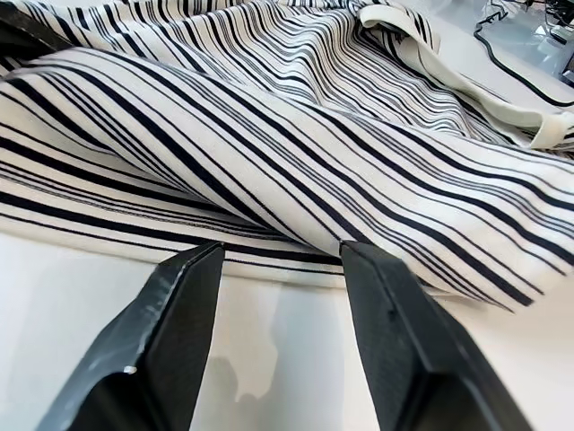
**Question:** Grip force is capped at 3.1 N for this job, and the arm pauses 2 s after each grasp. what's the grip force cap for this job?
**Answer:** The grip force is capped at 3.1 N.

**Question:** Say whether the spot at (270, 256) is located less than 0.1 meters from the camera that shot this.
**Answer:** No.

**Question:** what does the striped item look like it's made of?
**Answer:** soft fabric

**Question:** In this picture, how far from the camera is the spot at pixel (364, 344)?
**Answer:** About 0.077 meters.

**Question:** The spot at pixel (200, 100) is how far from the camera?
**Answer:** About 0.116 meters.

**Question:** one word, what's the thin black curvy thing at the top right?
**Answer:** Cable

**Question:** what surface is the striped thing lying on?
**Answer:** a smooth white tabletop

